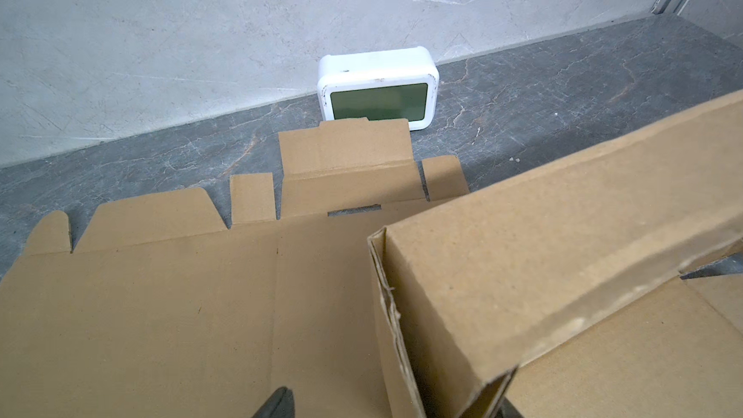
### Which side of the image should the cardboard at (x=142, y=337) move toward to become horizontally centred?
right

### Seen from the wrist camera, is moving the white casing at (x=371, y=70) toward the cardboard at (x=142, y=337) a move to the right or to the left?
left

